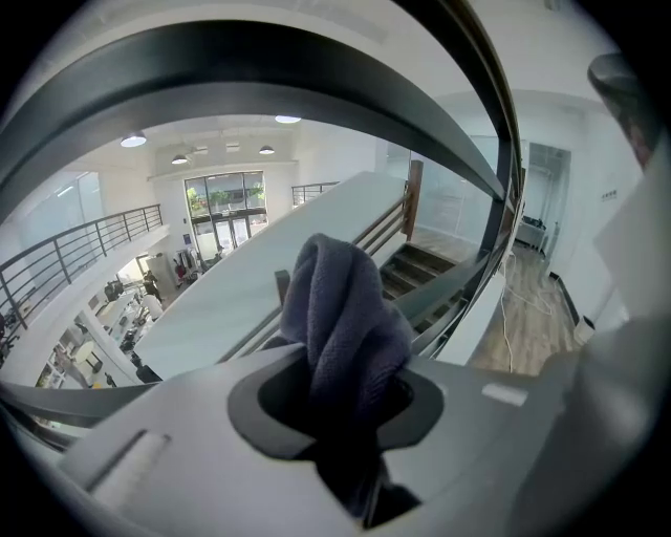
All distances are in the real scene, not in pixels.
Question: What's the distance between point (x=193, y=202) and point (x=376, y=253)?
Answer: 662 centimeters

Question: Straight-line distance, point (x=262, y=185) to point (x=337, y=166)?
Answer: 380 centimeters

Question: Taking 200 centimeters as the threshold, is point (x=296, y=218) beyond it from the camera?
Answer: no

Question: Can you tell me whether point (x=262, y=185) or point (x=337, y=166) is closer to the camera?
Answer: point (x=337, y=166)

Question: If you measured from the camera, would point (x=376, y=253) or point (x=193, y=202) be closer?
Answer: point (x=376, y=253)

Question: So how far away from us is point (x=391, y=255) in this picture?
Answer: 211 centimeters

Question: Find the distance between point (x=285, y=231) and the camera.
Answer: 133 centimeters

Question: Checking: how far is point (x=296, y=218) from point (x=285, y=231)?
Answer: 14 centimeters

